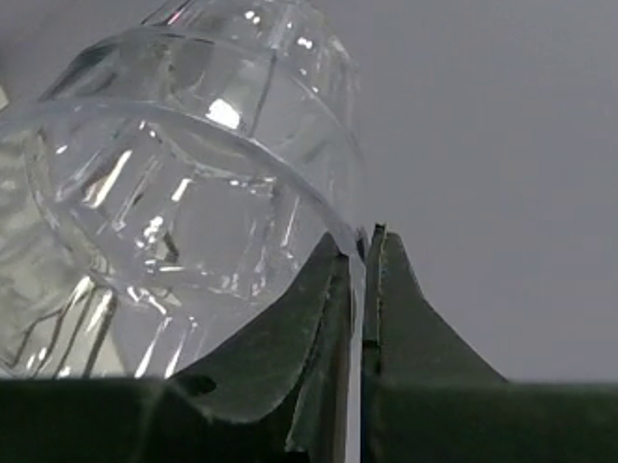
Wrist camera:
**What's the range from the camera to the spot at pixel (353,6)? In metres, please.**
0.76 m

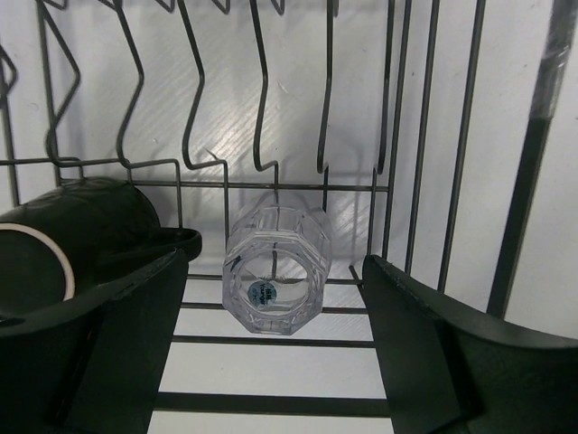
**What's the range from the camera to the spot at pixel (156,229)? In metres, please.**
0.21 m

